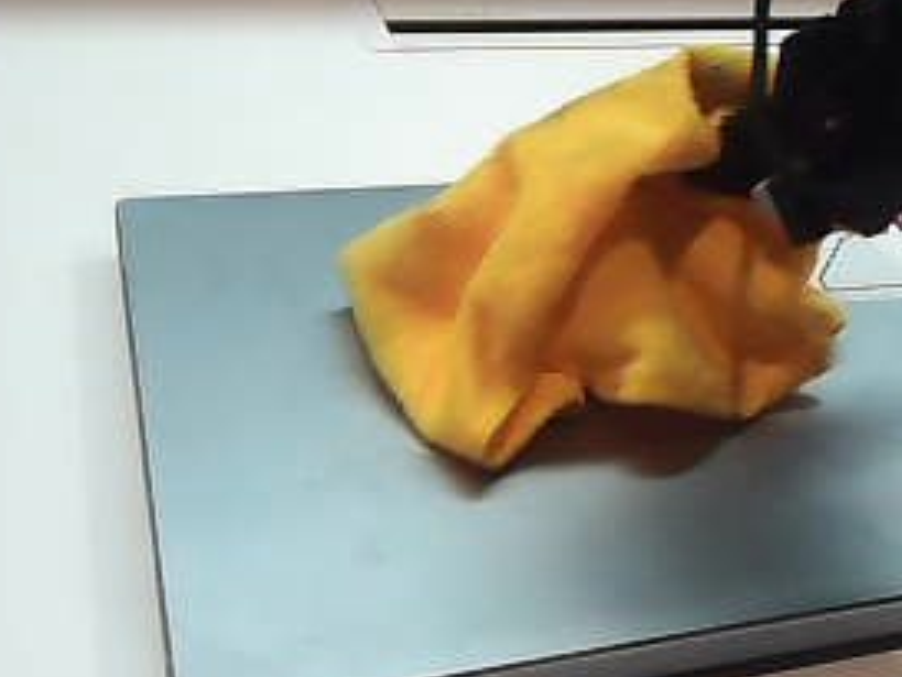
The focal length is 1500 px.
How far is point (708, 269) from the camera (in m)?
0.45
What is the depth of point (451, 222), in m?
0.45
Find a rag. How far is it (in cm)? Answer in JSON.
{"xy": [579, 295], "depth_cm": 43.4}
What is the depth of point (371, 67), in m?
0.66
